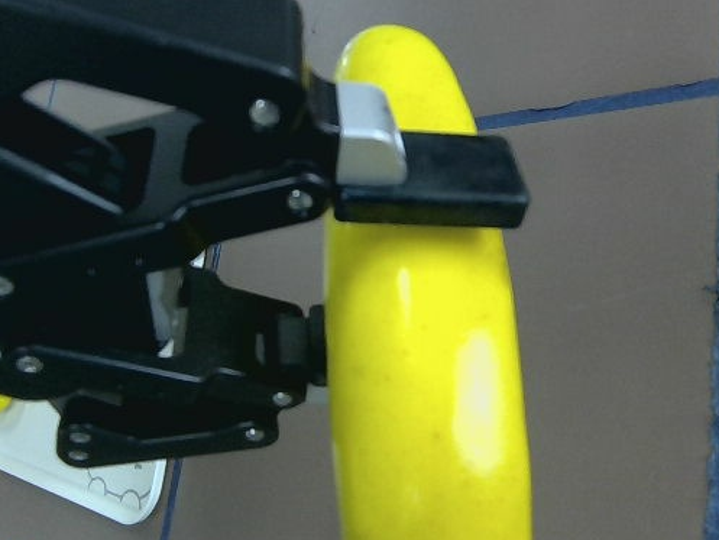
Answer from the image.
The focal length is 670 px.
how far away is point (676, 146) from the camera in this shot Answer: 36.1 cm
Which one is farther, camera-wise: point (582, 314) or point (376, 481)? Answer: Point (582, 314)
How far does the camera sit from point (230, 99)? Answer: 10.8 cm
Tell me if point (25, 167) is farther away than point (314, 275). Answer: No
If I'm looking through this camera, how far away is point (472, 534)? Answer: 11.7 cm
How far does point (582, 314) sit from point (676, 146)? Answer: 10.4 cm
